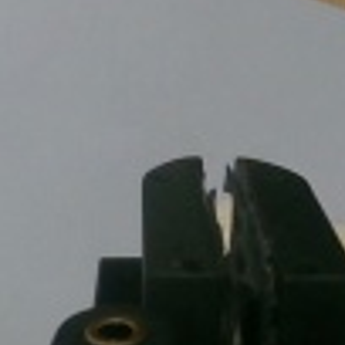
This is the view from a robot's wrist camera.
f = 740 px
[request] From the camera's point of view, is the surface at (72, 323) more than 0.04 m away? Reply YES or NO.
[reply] YES
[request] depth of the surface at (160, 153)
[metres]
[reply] Somewhere near 0.19 m.
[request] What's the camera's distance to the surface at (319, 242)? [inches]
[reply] Approximately 4 in.
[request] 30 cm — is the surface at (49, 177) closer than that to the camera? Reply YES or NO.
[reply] YES
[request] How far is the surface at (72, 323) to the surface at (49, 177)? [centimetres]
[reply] The distance is about 11 cm.
